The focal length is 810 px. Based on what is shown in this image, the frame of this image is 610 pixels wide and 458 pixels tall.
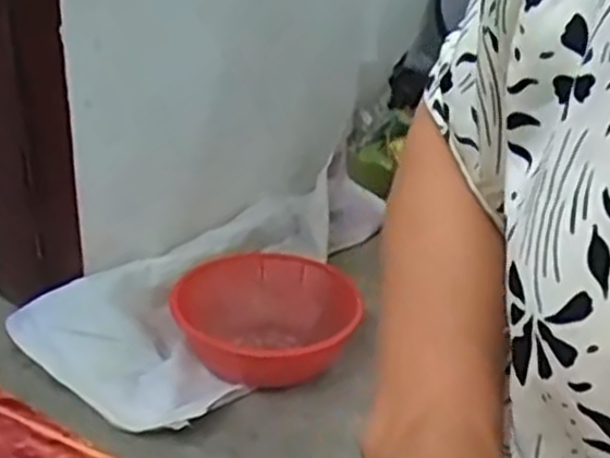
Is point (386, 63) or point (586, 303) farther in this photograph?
point (386, 63)

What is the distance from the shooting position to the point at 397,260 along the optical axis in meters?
0.370

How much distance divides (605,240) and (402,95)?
8.199ft

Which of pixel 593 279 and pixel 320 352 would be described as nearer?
pixel 593 279

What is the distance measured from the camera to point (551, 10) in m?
0.258

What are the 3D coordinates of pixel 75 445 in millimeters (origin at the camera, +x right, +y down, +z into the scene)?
(-103, 97, 370)

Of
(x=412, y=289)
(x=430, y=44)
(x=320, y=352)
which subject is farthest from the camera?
(x=430, y=44)

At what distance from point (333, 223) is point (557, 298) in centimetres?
192.0

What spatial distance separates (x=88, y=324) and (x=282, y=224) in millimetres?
691

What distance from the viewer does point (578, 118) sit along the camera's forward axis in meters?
0.235

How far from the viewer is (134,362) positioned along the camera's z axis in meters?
1.584

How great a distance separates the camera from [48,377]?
1.550 m

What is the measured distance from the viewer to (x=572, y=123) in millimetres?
237

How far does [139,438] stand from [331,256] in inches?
31.52

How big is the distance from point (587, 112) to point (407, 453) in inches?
4.94

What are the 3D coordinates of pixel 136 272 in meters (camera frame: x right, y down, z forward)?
(-0.357, 0.092, 1.752)

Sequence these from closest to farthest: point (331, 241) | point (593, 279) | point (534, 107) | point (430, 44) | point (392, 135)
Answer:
point (593, 279), point (534, 107), point (331, 241), point (392, 135), point (430, 44)

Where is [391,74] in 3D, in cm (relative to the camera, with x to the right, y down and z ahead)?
(28.1, -50.1, 263.3)

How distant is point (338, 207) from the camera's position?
2.201 meters

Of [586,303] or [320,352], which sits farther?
[320,352]

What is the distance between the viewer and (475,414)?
0.287 m

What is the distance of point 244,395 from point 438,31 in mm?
1756

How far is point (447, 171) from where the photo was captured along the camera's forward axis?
381 millimetres
